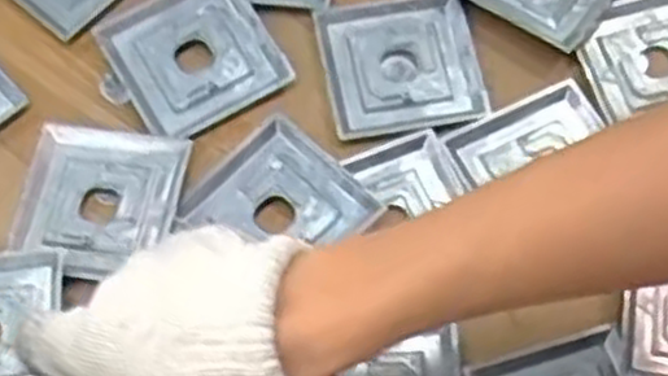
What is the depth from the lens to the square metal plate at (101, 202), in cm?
52.5
